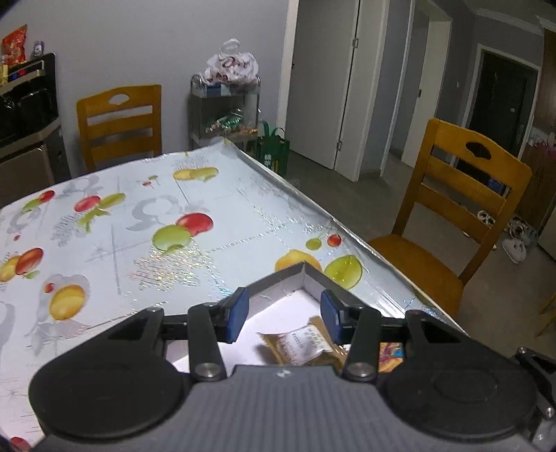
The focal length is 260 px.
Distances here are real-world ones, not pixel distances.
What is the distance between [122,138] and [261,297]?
4.082ft

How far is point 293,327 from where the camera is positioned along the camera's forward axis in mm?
228

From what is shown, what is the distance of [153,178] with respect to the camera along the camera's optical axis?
448 mm

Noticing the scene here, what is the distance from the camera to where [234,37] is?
3.595ft

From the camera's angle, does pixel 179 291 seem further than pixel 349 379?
Yes

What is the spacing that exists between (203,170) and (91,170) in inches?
35.20

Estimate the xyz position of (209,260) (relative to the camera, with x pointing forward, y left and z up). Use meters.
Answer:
(0.293, 0.085, -0.033)

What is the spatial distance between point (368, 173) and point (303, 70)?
1237 mm

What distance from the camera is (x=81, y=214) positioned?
34.0 centimetres

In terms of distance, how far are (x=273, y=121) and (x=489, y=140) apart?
1285mm

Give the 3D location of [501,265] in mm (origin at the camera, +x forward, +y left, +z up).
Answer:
(1485, -1732, -263)

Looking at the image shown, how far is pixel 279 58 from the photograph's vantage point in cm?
131.5

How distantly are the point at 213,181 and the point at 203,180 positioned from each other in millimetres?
19

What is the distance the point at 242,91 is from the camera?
44.22 inches

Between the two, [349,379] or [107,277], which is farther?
[107,277]

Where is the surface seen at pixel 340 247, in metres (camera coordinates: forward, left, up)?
(0.305, -0.070, -0.018)

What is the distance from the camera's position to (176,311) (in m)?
0.232

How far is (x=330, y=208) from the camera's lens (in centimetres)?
188.7

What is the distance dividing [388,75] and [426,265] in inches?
71.75

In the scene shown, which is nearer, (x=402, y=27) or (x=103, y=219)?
(x=103, y=219)

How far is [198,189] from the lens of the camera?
1.387 ft

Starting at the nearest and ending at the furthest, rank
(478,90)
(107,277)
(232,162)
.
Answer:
(107,277), (232,162), (478,90)

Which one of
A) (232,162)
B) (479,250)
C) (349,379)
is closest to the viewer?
(349,379)
